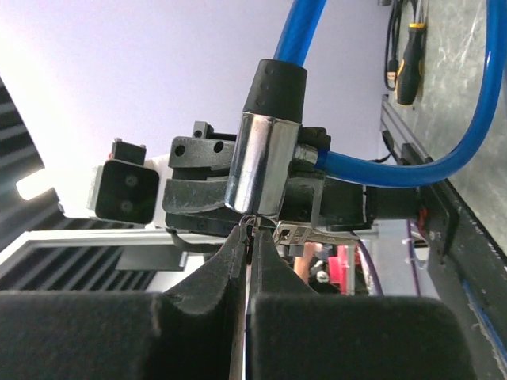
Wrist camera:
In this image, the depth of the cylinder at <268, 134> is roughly 132 mm.
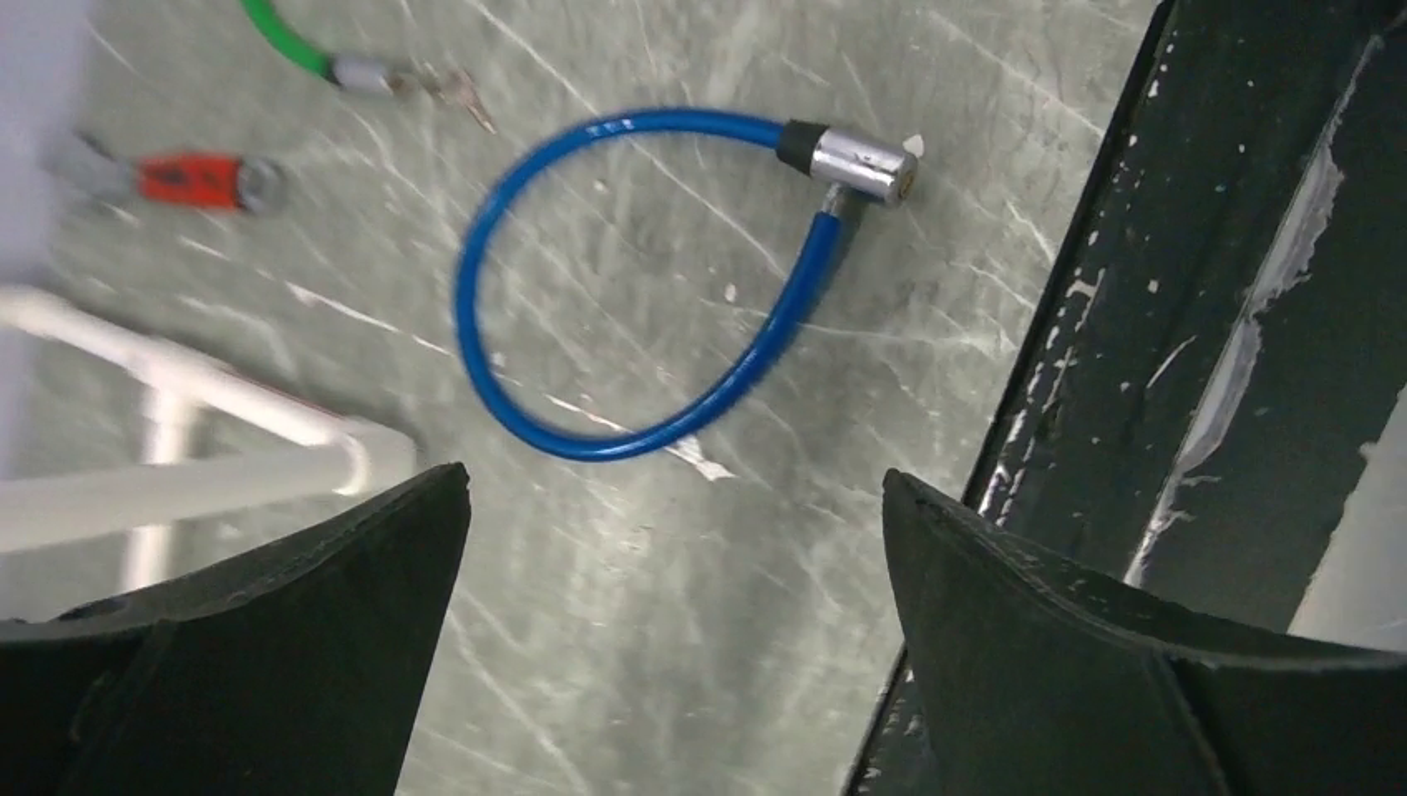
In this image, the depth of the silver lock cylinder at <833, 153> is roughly 307 mm.
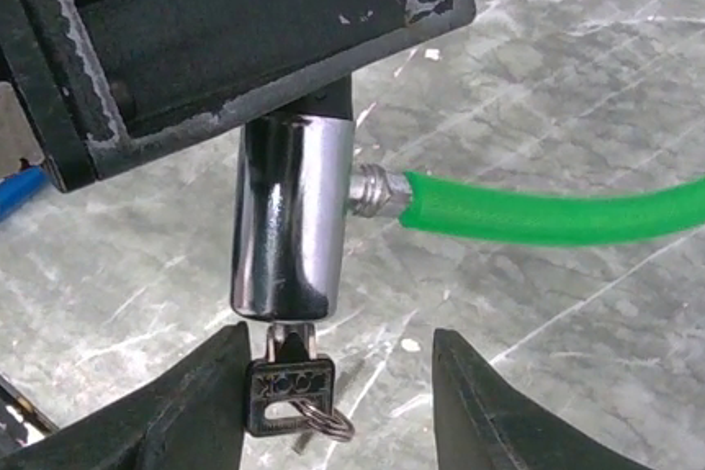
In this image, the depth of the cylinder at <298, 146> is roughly 129 mm.
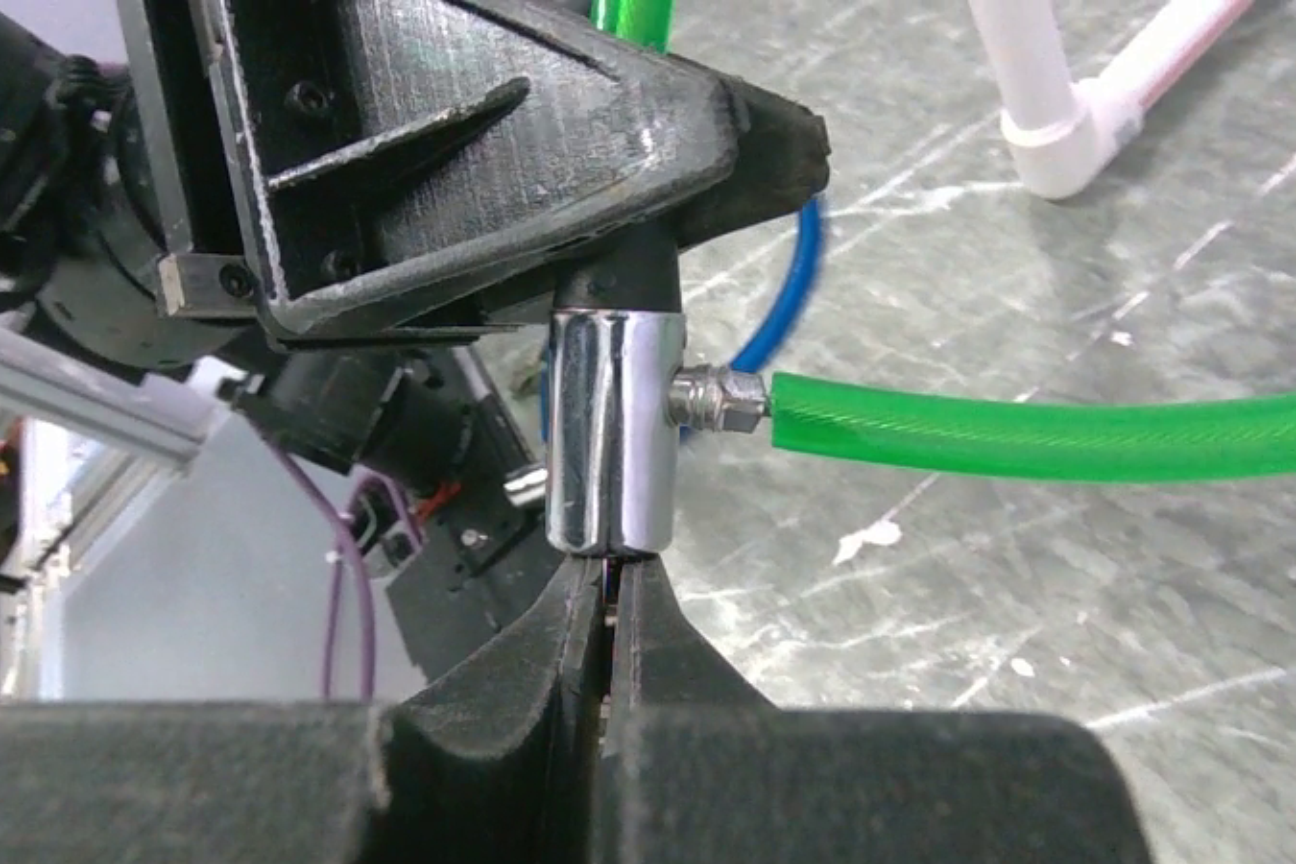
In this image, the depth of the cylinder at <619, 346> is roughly 129 mm.
